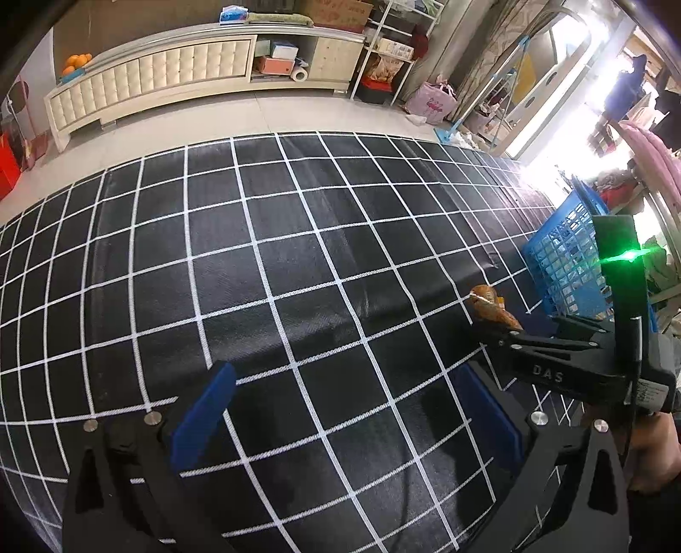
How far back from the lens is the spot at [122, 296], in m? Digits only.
0.136
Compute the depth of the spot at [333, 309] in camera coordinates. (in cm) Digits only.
18.2
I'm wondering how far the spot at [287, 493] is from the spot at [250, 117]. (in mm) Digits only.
1286
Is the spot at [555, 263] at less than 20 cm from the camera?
No
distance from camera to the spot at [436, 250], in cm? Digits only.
23.9
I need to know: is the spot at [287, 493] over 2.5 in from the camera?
Yes
